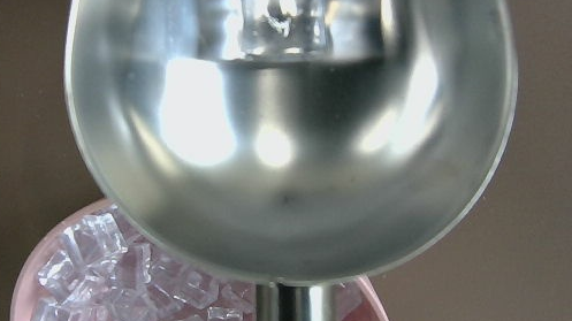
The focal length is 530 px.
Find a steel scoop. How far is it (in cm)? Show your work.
Position in the image: (292, 73)
Opposite edges: (90, 169), (494, 169)
Size in pixels = 494 − 90 = 404 px
Real size ≈ 9.8 cm
Depth = focal length × real size ÷ size in pixels = 530 × 9.8 ÷ 404 = 12.9 cm
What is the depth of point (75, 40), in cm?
12.9
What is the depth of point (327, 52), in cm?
14.2
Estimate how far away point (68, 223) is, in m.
0.25
